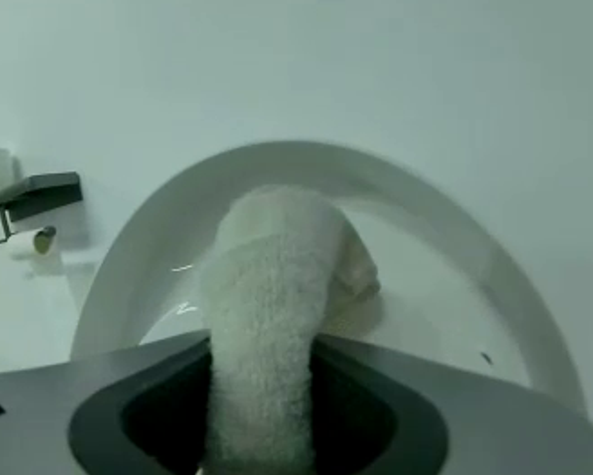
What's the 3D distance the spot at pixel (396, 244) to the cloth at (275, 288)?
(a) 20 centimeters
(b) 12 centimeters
b
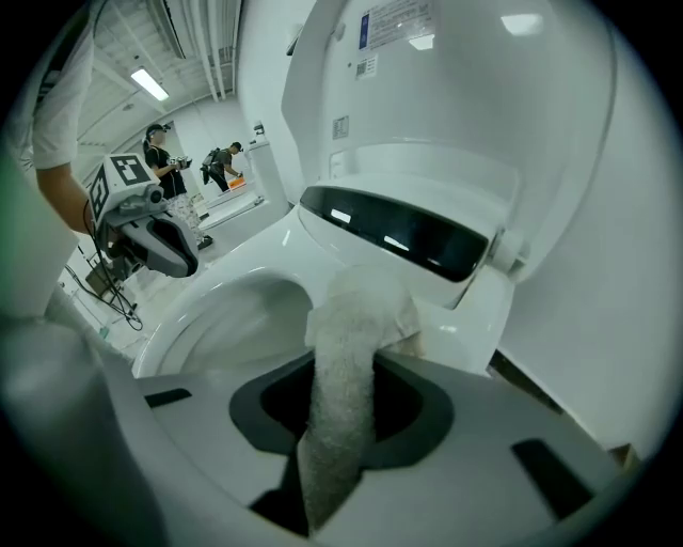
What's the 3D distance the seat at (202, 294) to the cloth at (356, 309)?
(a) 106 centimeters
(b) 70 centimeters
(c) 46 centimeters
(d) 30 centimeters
d
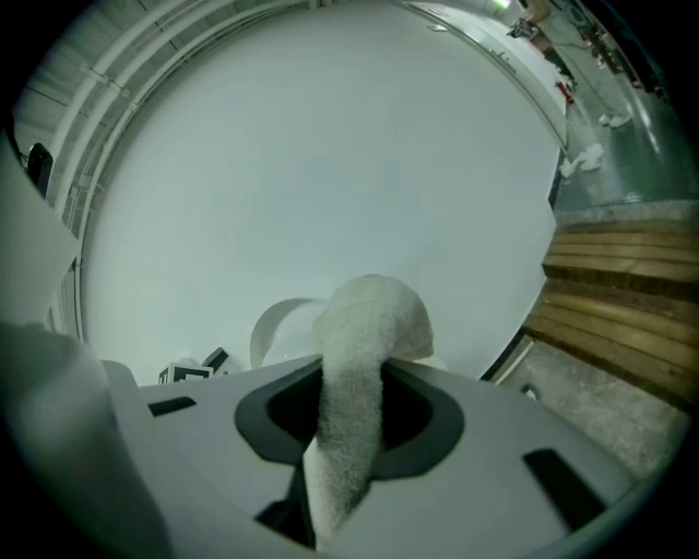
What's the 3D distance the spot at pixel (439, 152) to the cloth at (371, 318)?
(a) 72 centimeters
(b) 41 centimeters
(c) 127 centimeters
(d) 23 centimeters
a
